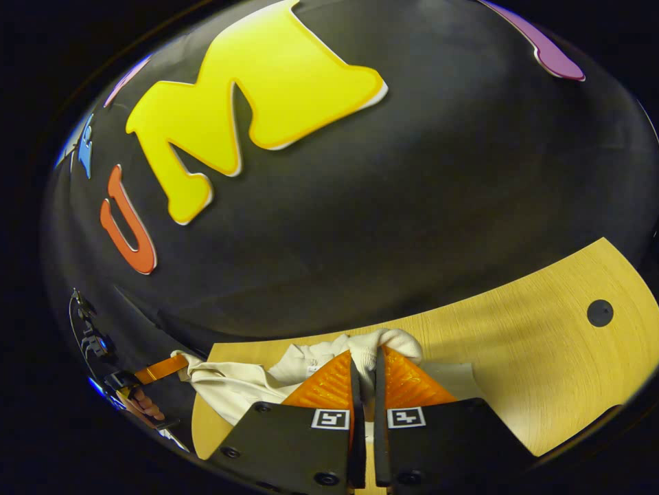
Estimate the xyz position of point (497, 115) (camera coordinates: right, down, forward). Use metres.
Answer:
(0.175, -0.174, 0.147)

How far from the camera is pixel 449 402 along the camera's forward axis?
0.055 m

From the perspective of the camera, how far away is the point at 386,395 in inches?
2.99

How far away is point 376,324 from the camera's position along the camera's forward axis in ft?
1.258

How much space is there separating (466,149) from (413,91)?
9.3 cm

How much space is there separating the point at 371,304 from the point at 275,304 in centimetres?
18.1

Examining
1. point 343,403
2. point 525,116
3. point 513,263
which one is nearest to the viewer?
point 343,403

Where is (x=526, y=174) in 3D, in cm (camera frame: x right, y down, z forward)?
(24.0, -11.0, 17.7)

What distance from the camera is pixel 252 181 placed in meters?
0.258

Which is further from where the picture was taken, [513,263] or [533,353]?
[513,263]

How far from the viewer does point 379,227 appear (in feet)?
0.869

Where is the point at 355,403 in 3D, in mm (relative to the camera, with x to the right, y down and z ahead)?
(7, 75, 72)

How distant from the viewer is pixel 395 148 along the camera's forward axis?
204 mm

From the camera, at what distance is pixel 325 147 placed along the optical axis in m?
0.218

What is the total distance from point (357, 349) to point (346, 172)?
19.8 centimetres

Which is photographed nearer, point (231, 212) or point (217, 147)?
point (217, 147)

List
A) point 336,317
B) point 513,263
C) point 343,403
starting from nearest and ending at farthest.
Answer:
point 343,403 < point 513,263 < point 336,317

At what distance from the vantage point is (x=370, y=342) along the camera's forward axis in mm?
128

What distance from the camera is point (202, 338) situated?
598mm

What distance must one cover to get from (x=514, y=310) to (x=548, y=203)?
0.193 meters

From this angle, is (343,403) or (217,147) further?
(217,147)

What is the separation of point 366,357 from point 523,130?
0.312 metres

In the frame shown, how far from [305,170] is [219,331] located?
0.543m
